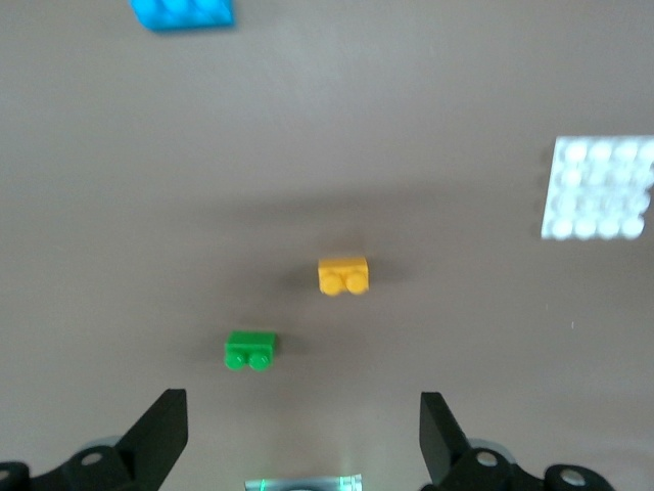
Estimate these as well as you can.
Q1. distance from camera to the spot at <278, 341> (m)?
A1. roughly 0.578 m

Q2. What's the distance from my viewpoint to the spot at <481, 28> (m)?
A2. roughly 0.452 m

Q3. Estimate the camera's range to the spot at <410, 140>. Use m.
A3. roughly 0.490 m

Q4. I want to know how far the spot at <192, 254> is from the camera. Use m.
A4. roughly 0.531 m

